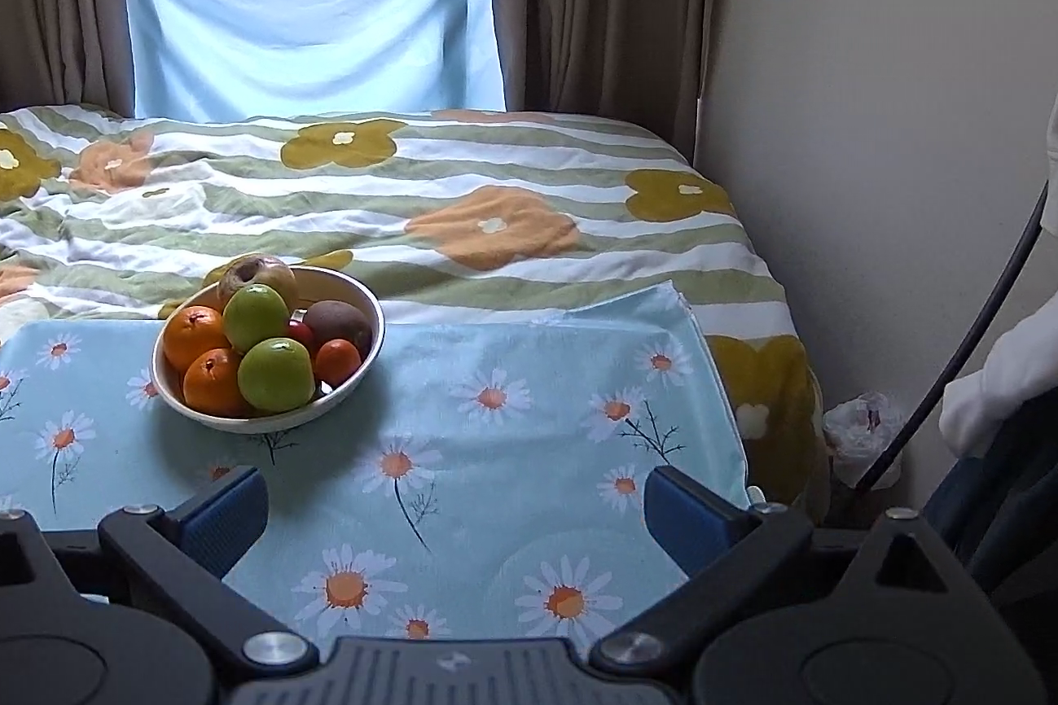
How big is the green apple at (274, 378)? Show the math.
Actual size: about 5.1 cm
Opposite edges: (268, 339), (281, 412)
Apparent size = sqrt((281 - 268)^2 + (412 - 339)^2) = 74 px
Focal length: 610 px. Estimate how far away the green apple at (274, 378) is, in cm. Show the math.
Depth = focal length * actual size / apparent size = 610 * 5.1 / 74 = 42.0 cm
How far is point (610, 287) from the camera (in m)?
0.868
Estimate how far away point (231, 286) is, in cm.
48.8
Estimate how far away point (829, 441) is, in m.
0.764
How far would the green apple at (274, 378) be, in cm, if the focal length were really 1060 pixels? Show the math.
Depth = focal length * actual size / apparent size = 1060 * 5.1 / 74 = 73.1 cm
